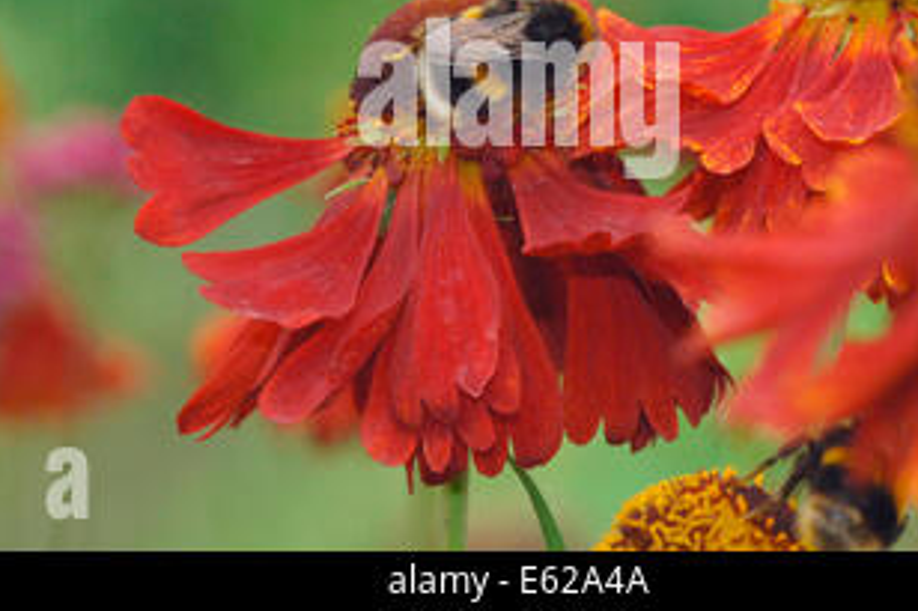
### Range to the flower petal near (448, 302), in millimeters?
~230 mm

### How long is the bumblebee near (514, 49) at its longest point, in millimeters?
~15 mm

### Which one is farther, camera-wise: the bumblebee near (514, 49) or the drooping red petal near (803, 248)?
the bumblebee

